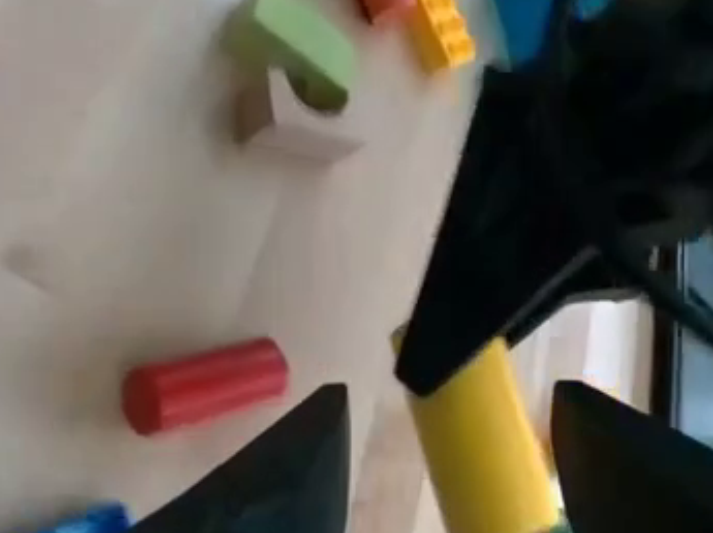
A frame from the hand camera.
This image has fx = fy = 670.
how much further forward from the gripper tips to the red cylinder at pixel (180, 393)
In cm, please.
approximately 13.0cm
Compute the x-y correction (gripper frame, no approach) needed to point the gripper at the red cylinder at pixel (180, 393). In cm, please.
8.7cm to the left, 6.2cm down
